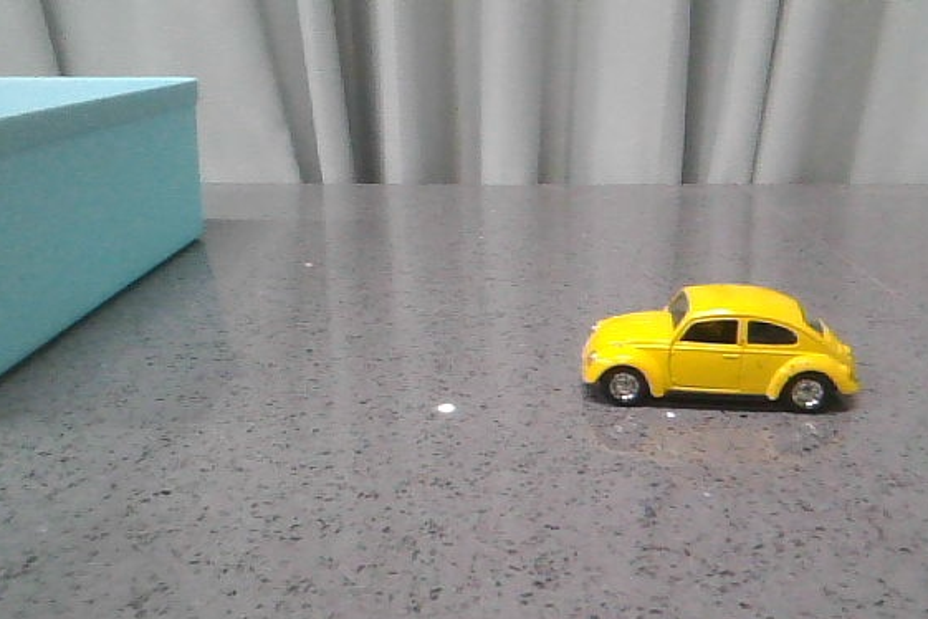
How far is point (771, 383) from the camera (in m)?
0.305
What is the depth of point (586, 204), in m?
0.787
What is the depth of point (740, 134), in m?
0.733
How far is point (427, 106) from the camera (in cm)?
76.4
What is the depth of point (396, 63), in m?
0.727
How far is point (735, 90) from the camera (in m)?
0.723
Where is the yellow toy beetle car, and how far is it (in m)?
(758, 341), 0.303 m
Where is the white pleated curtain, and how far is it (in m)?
(295, 91), 0.791 m
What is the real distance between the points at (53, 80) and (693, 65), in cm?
57.4
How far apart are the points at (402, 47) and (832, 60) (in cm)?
38.6
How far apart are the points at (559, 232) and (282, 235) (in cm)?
28.0
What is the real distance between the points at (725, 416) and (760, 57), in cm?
52.1
